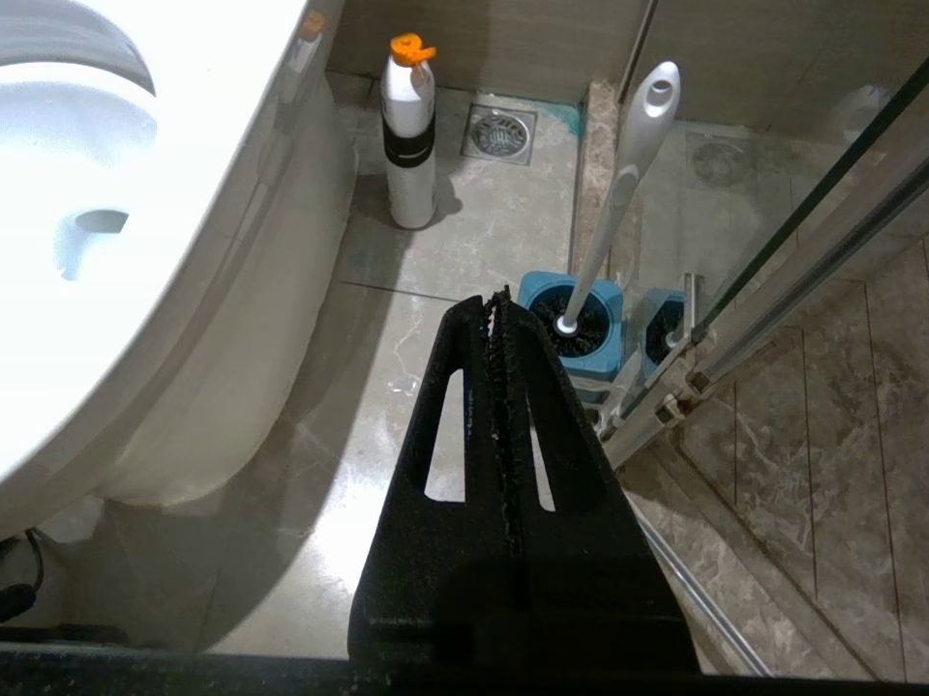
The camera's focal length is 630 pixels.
deeper of the floor drain at column 498, row 134 and the orange cap at column 407, row 50: floor drain
width (the floor drain at column 498, row 134) (cm): 9.8
